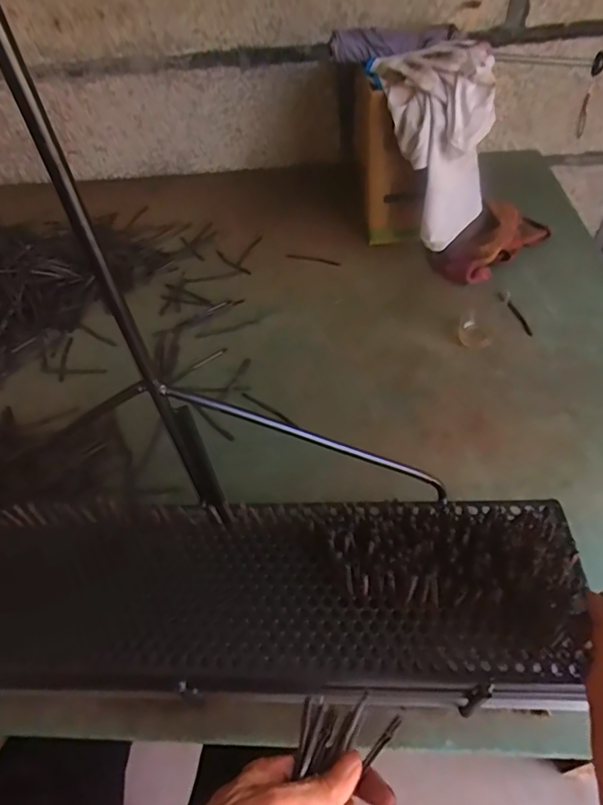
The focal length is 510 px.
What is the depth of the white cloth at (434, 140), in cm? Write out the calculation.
Opposite edges: (383, 57), (440, 252)
Real span ≈ 28.5 cm
Span in the image = √((440 - 383)² + (252 - 57)²) = 203 px
Depth = focal length · real span / span in the image = 510 · 28.5 / 203 = 71.6 cm
